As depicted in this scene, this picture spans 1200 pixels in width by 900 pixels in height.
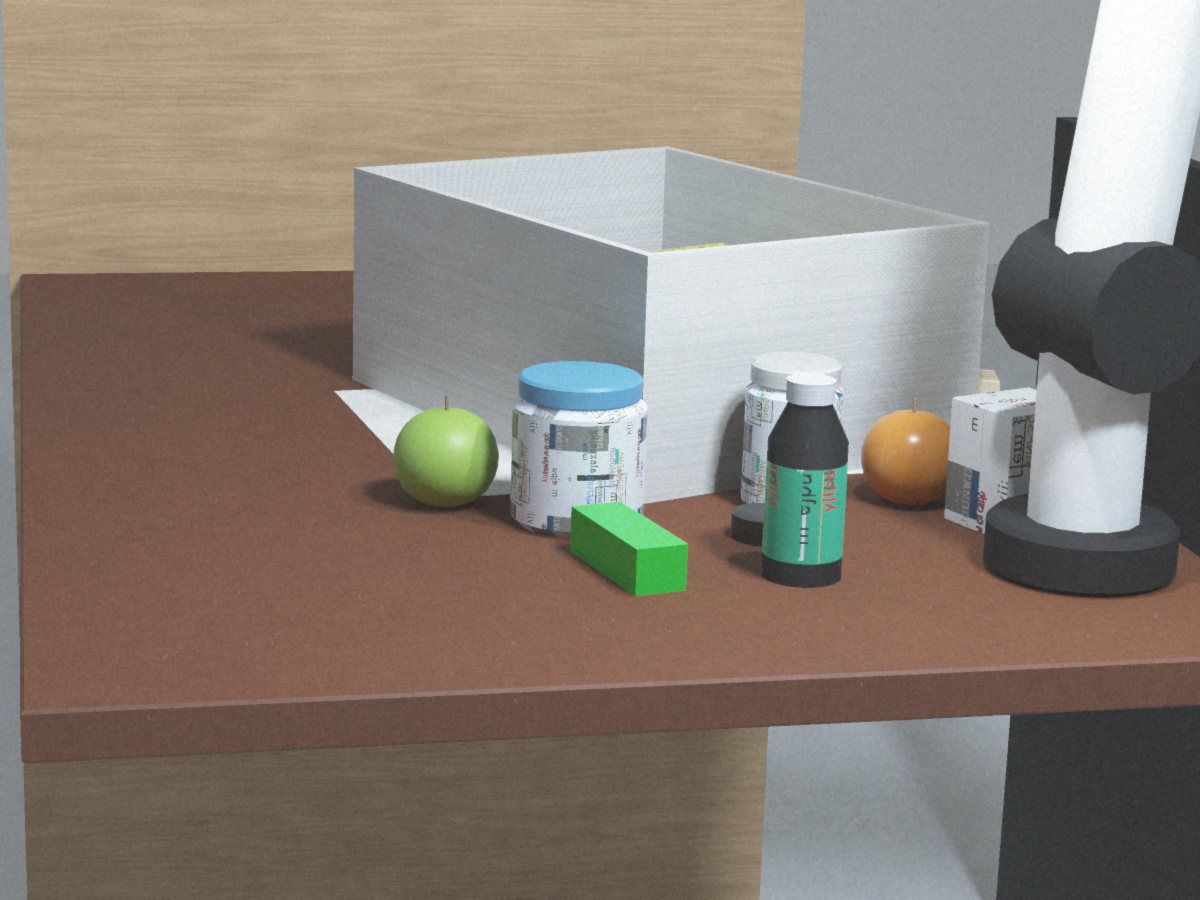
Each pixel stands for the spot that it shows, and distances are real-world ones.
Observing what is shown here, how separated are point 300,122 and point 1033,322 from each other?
1.053 m

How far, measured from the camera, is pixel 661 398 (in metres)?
1.730

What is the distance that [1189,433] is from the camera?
234.0 cm

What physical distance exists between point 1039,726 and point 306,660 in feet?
4.728

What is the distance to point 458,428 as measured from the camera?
5.552 ft

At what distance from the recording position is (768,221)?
2.064 meters

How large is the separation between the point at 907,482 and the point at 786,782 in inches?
61.21

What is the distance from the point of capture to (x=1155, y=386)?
5.110 ft

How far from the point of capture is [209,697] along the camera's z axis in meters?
1.363

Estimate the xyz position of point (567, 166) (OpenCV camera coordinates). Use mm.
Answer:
(-27, -232, 2118)

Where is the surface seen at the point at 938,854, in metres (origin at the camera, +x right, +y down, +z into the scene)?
(0.397, 0.475, 3.035)

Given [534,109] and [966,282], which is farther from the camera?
[534,109]

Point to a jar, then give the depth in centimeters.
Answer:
[576,442], 163.8 centimeters

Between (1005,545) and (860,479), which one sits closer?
(1005,545)

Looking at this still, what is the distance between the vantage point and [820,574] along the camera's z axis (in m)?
1.577

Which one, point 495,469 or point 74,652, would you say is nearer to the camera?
point 74,652

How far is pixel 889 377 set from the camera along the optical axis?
1.841 metres

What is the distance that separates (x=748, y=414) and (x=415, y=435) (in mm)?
221
